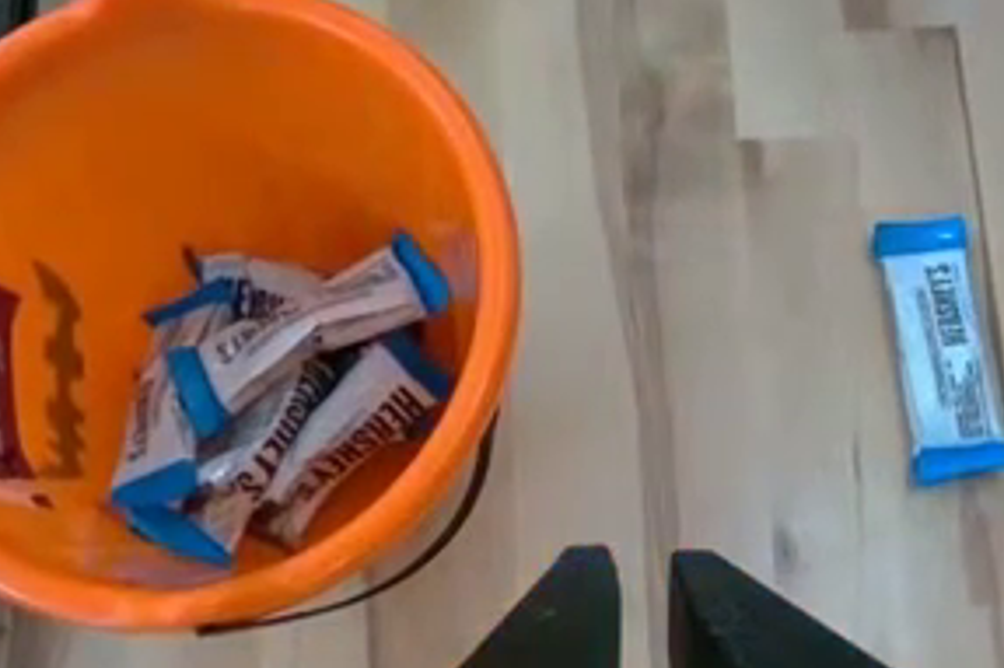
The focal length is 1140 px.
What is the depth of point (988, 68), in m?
0.433
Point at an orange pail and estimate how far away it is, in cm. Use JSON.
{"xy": [201, 113], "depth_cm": 33.5}
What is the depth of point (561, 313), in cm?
41.4
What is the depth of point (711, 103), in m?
0.432
